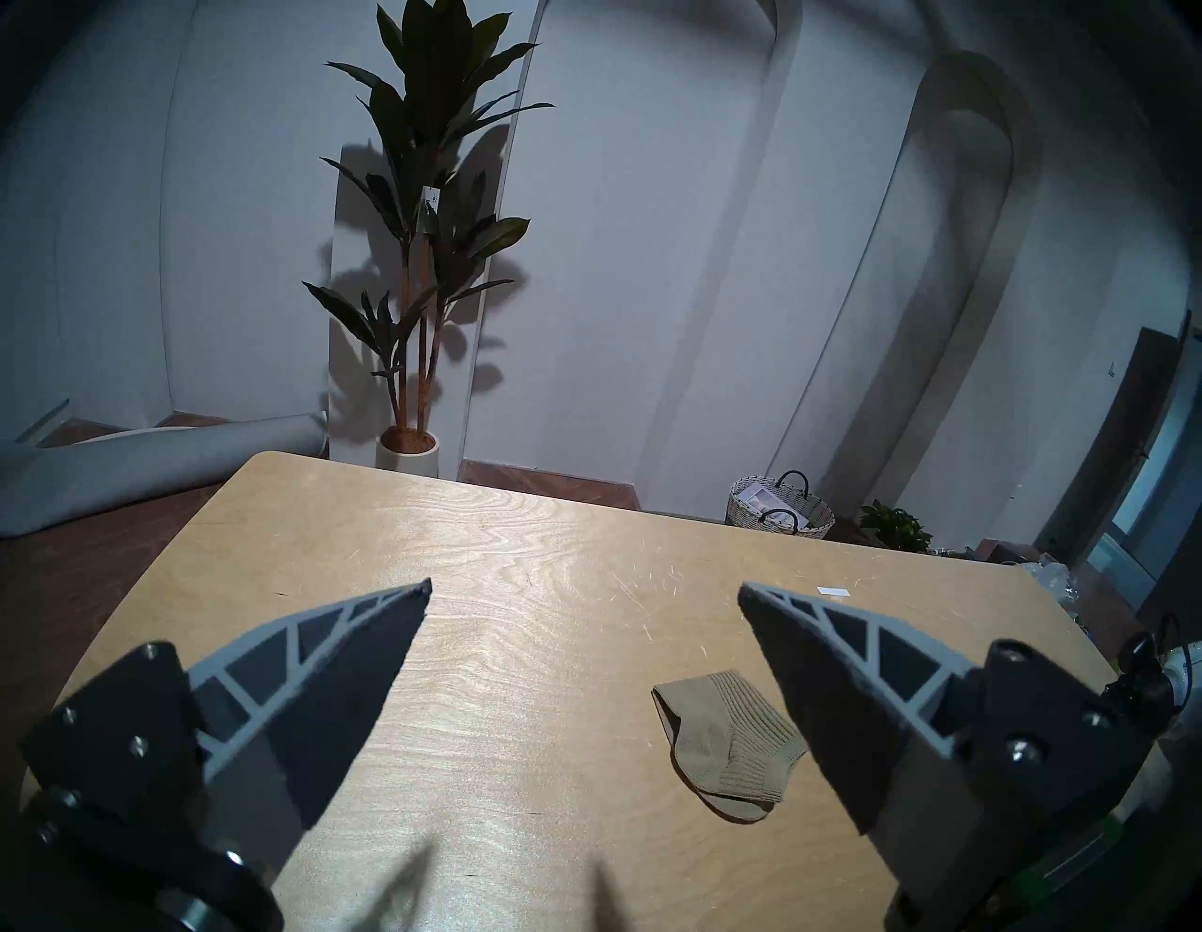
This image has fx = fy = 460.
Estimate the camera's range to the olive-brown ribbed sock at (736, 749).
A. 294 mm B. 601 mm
A.

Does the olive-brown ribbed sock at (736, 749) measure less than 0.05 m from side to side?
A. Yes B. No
B.

